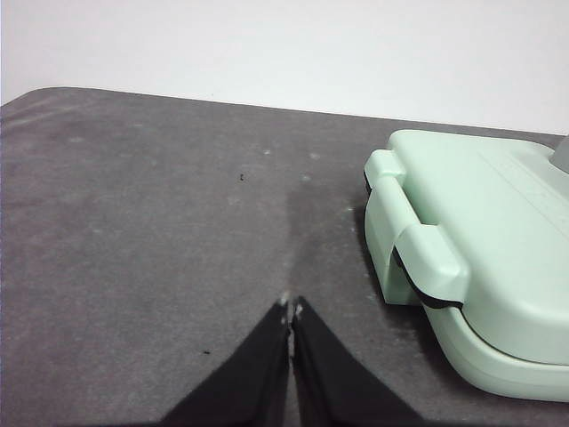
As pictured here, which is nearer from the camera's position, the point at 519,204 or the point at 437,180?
the point at 519,204

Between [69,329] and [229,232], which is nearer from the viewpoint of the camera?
[69,329]

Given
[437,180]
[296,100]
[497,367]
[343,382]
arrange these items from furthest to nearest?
[296,100] → [437,180] → [497,367] → [343,382]

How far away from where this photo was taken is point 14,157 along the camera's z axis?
0.439m

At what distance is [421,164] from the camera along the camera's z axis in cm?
32.4

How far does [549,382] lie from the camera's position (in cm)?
20.6

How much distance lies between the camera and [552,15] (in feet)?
2.104

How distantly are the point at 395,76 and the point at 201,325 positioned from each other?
0.568 m

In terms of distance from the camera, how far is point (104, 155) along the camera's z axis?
0.467 metres

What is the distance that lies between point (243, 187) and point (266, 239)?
0.324 feet

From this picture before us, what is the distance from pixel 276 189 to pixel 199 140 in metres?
0.158

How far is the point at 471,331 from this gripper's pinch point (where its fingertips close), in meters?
0.137

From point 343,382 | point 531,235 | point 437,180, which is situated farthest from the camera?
point 437,180

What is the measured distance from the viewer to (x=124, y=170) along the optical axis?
0.440 metres

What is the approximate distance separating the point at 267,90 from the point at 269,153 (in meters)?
0.209

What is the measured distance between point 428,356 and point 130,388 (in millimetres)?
184

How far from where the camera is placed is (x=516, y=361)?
0.200 metres

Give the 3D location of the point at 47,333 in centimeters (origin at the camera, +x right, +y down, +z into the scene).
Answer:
(-15.1, 7.4, 25.1)

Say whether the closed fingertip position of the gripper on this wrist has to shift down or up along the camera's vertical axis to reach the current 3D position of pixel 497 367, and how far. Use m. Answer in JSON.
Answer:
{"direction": "down", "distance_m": 0.049}

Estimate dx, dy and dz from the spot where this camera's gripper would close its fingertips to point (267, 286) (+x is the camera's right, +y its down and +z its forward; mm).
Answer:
(-19, 26, 184)

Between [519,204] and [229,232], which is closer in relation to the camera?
[519,204]

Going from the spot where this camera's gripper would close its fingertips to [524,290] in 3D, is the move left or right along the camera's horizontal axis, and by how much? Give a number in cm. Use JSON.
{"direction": "right", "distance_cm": 11.3}

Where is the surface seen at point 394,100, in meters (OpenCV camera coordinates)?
(0.180, -0.197, 0.707)

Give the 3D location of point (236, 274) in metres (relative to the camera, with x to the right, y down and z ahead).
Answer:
(-0.042, 0.047, 0.316)

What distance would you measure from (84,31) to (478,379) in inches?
27.39

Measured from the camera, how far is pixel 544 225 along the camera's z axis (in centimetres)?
25.5

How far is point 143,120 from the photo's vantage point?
1.885 feet
